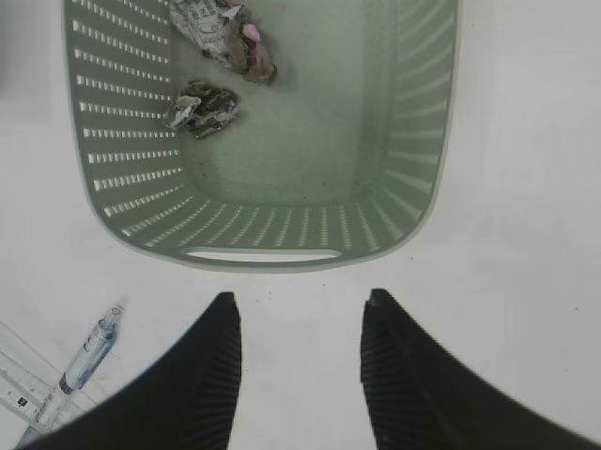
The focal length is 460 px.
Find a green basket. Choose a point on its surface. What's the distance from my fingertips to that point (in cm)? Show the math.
Where the fingertips would meet: pixel (297, 303), depth ≈ 12.1 cm
Green basket: pixel (322, 178), depth ≈ 27.7 cm
Forward = object depth - fingertip depth = 27.7 - 12.1 = 15.6 cm
Right of the fingertips ≈ 1.3 cm
Down from the fingertips ≈ -4.3 cm
Straight-line distance = √(forward² + right² + down²) = √(15.6² + 1.3² + (-4.3)²) = 16.2 cm
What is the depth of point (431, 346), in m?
0.089
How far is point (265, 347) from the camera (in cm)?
29.3
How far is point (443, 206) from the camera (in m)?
0.274
